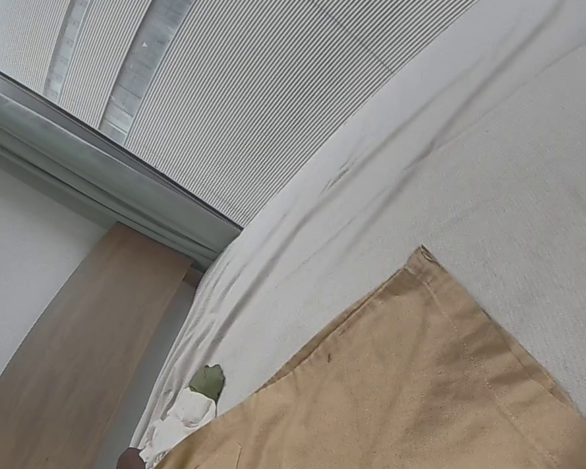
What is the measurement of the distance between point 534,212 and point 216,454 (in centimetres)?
38.3

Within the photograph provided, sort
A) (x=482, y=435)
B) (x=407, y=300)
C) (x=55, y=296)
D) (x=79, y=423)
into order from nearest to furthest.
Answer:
(x=482, y=435) → (x=407, y=300) → (x=79, y=423) → (x=55, y=296)

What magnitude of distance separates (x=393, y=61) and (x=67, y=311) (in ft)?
4.510

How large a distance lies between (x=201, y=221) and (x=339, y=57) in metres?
0.808

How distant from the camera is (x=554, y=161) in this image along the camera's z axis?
229 millimetres

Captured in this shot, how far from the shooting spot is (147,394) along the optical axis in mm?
1059

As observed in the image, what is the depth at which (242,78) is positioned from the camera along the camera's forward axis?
3.887 ft

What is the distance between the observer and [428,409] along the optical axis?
161 millimetres

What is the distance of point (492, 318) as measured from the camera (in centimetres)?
18.8

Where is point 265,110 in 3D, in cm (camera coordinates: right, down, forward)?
(-9.6, -44.1, 123.3)

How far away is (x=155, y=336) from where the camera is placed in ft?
4.087

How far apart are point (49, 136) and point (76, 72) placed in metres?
0.271

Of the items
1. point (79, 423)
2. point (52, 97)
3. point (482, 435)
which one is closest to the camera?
point (482, 435)

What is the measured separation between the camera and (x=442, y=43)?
0.737 m

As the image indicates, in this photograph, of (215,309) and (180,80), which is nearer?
(215,309)

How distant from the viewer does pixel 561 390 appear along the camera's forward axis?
0.399ft

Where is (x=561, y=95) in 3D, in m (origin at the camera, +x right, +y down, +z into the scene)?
(0.242, -0.146, 0.268)

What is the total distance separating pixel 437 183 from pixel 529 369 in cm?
25.0

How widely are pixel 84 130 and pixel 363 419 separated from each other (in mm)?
1580

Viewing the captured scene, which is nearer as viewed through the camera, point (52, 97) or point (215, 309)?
point (215, 309)

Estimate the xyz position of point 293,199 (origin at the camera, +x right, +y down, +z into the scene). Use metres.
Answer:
(0.000, -0.094, 0.941)

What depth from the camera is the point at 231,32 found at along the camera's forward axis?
1103 mm

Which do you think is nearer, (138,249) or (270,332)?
(270,332)
